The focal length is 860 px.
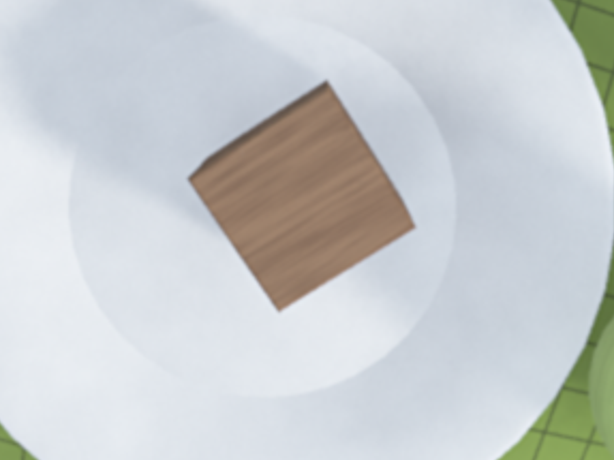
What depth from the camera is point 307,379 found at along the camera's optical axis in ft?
0.862

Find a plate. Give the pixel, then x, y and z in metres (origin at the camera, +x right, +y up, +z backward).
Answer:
(146,279), at (-0.048, -0.015, -0.257)

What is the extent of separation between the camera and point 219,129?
0.246 meters

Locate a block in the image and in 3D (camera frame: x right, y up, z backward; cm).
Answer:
(302, 197), at (-0.1, 0.8, -20.9)

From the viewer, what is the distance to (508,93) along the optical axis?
0.766 ft

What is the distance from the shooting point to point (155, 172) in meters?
0.249

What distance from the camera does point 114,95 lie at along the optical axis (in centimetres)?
24.4

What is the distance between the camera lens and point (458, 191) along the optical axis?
0.815 ft
